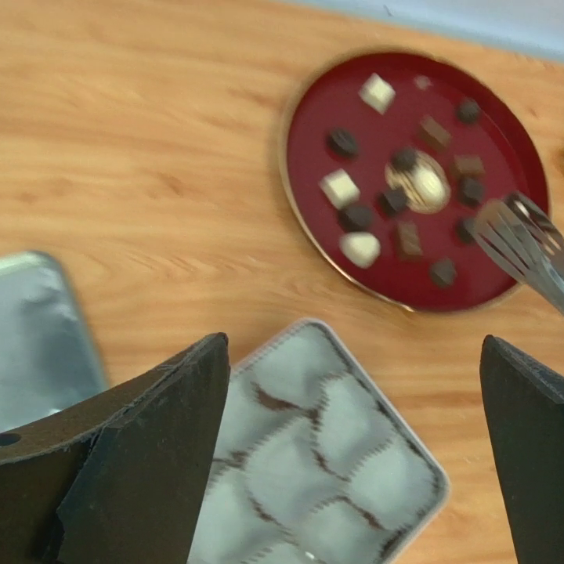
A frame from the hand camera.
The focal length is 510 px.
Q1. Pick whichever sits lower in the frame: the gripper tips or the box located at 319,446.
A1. The box located at 319,446

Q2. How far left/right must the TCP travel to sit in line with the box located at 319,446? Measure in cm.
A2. 3 to the left

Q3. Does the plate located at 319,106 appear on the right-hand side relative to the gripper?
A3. No

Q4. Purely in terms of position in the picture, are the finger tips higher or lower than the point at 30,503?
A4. Higher

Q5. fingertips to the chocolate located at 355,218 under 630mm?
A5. Yes

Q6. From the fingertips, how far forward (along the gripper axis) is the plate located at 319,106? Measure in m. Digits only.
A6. 0.40

